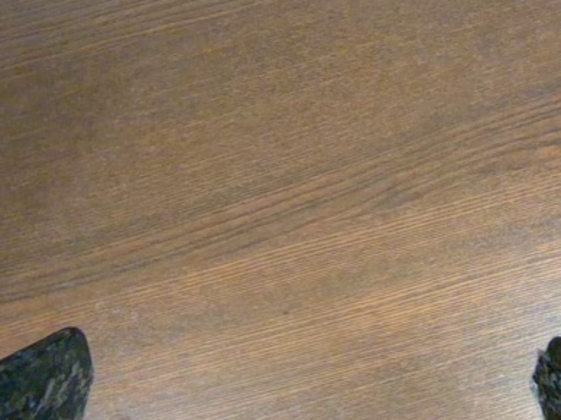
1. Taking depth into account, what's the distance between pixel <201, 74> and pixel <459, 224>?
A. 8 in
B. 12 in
A
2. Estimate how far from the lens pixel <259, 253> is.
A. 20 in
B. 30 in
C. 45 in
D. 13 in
D
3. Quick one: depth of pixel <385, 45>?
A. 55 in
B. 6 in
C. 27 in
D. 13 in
D
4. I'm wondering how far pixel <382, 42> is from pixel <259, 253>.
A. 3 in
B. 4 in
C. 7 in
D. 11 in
C
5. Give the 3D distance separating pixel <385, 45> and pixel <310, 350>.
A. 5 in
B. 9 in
B
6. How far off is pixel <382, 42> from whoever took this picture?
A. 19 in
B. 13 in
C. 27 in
B
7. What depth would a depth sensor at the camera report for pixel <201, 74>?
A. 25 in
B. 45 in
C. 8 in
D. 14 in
D
